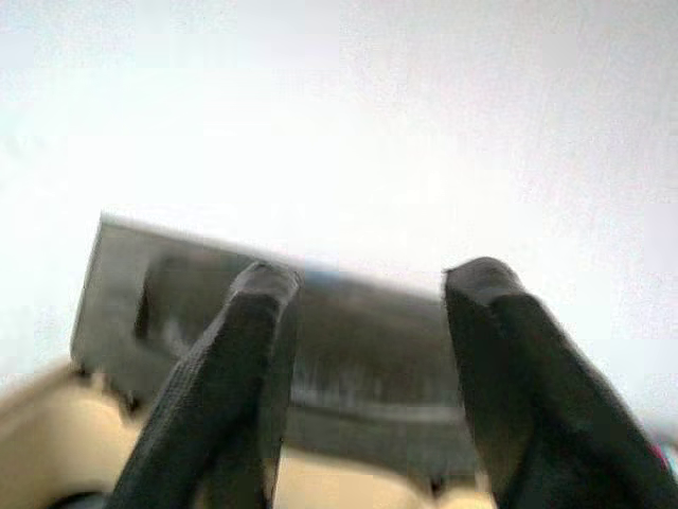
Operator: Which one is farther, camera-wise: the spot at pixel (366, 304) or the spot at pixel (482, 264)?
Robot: spot at pixel (366, 304)
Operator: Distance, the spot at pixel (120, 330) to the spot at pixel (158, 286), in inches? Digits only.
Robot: 2.1
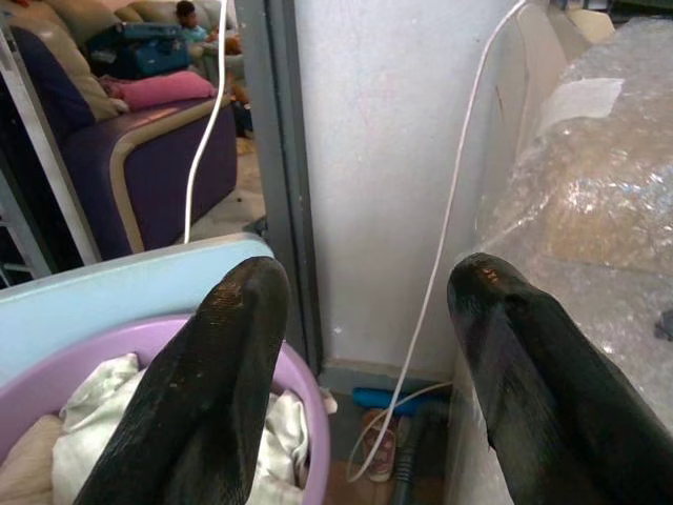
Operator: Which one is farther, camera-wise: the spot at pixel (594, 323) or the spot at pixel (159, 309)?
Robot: spot at pixel (159, 309)
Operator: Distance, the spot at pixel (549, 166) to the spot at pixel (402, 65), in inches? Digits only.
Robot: 21.8
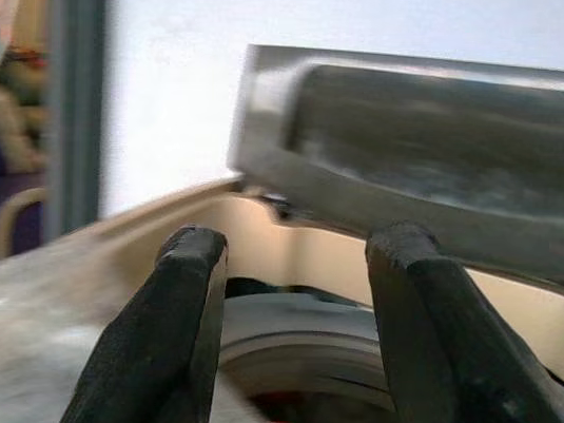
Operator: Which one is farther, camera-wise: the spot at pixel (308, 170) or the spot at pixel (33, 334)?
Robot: spot at pixel (308, 170)
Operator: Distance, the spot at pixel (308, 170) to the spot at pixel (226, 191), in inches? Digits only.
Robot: 3.4
